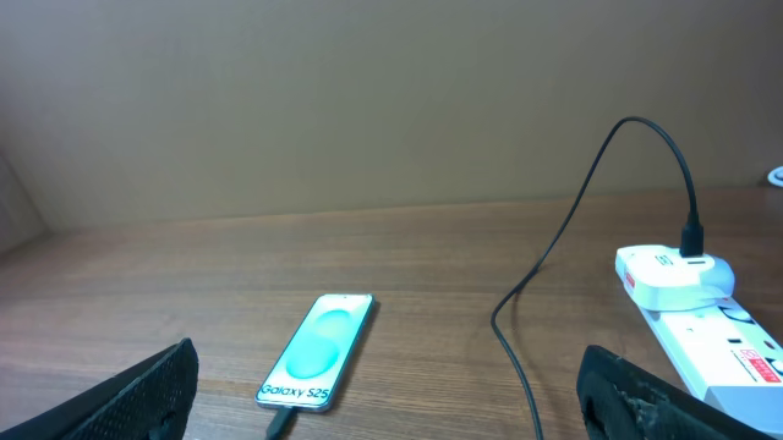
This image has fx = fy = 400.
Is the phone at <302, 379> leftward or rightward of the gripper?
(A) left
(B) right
A
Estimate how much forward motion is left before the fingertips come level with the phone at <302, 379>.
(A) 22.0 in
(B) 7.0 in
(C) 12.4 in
B
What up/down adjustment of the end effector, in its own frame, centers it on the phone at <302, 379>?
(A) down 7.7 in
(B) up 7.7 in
A
